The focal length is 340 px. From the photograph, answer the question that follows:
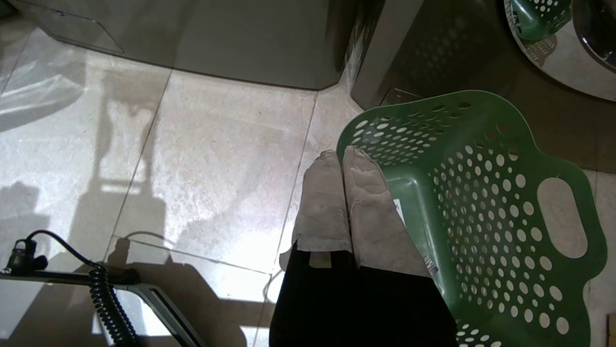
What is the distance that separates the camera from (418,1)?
44.4 cm

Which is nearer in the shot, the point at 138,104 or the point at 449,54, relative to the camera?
the point at 449,54

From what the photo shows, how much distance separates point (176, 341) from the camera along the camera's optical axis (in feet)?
1.46

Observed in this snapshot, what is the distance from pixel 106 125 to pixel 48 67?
0.20 metres

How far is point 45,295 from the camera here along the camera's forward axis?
1.437ft

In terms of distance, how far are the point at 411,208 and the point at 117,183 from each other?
62.2cm

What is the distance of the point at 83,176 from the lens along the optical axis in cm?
72.1

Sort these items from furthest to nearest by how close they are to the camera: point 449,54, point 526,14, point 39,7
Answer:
1. point 39,7
2. point 449,54
3. point 526,14

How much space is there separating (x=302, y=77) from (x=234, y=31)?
0.17 meters

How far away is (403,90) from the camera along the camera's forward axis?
25.30 inches

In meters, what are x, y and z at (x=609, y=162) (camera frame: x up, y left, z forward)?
(0.023, -0.619, 0.692)

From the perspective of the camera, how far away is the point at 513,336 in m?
0.52

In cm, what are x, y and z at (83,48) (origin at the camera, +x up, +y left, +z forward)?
(28.6, 51.2, 78.1)

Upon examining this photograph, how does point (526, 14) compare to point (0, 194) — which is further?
point (0, 194)

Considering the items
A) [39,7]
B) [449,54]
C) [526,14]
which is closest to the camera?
[526,14]

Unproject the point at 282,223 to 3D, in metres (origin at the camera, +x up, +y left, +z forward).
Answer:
(-0.103, 0.055, 0.716)

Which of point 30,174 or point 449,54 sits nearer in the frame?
point 449,54

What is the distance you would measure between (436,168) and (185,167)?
20.50 inches

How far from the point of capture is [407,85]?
0.63 m

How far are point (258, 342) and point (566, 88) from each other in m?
0.67

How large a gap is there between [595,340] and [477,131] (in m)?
0.54

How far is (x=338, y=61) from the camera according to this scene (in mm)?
677

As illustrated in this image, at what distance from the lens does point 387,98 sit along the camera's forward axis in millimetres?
690
